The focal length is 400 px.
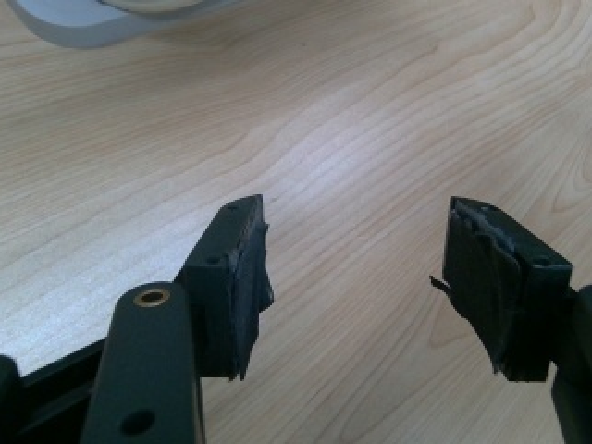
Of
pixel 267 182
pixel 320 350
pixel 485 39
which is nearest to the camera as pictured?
pixel 320 350

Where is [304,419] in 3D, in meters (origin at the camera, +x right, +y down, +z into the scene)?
(0.003, 0.074, 0.151)

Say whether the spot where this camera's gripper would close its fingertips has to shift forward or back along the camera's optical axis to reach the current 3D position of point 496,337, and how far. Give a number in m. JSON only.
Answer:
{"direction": "back", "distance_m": 0.032}

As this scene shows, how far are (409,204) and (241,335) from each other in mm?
144

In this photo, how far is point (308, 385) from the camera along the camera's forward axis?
156mm

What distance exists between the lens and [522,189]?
234 millimetres

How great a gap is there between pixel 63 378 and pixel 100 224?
4.04 inches

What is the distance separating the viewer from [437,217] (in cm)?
20.7

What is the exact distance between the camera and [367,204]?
197mm

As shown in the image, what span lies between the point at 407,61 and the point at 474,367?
18.2 cm

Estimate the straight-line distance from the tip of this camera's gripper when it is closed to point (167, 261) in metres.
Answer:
0.08

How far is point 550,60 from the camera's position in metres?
0.30

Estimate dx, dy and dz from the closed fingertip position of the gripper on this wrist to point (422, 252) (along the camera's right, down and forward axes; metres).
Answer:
(0.047, 0.013, 0.085)

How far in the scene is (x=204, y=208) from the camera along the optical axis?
0.566ft

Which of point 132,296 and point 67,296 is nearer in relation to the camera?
point 132,296

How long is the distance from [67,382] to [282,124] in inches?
6.19

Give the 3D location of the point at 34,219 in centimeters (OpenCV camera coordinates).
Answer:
(-9.6, -0.1, 15.2)

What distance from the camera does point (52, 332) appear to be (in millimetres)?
140

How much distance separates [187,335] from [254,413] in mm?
99

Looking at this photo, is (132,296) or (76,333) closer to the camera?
(132,296)

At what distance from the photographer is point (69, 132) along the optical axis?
169 mm

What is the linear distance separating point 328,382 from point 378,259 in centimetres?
6.0

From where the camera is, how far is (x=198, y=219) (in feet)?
0.56

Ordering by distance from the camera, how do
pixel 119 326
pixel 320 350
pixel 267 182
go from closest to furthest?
pixel 119 326 → pixel 320 350 → pixel 267 182

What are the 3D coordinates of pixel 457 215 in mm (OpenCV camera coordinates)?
(40, -2, 96)

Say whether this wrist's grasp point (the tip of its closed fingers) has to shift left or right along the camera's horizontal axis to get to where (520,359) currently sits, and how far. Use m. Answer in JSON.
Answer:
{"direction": "right", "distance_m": 0.028}
